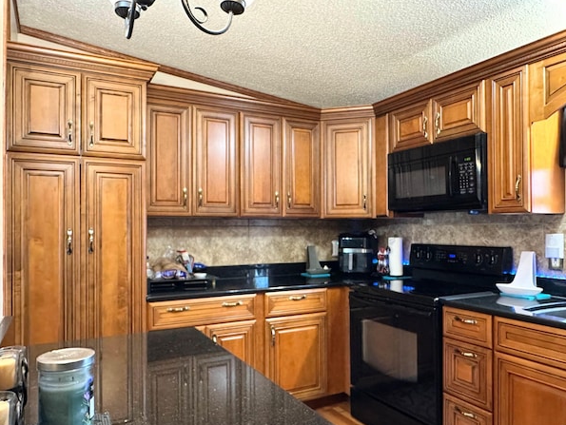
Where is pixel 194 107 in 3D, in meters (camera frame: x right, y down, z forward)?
(-0.61, -0.72, 3.00)

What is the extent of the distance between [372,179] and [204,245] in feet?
4.54

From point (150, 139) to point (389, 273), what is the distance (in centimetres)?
199

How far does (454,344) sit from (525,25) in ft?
5.48

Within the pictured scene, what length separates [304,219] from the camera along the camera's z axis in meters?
3.70

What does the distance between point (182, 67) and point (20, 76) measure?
1.09 metres

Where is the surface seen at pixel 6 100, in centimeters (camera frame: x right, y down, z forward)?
(-143, -58, 226)

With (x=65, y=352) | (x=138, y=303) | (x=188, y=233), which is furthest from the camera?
(x=188, y=233)

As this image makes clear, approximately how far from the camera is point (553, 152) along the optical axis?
7.80 ft

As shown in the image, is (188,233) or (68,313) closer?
(68,313)

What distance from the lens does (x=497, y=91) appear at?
7.98 feet

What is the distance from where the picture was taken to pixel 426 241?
329 centimetres

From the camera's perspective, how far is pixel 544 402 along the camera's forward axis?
6.15 feet

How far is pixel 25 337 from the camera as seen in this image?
7.54ft

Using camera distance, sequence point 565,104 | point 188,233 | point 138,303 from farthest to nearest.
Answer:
1. point 188,233
2. point 138,303
3. point 565,104

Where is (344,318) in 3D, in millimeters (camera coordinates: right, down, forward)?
(449, 765, 3157)

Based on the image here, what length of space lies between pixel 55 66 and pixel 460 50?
228 centimetres

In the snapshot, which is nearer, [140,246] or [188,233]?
[140,246]

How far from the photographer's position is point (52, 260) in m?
2.37

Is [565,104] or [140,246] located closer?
[565,104]

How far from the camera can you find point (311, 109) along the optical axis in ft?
11.2

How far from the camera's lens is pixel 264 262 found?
355 cm

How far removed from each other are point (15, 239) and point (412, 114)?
2545 millimetres
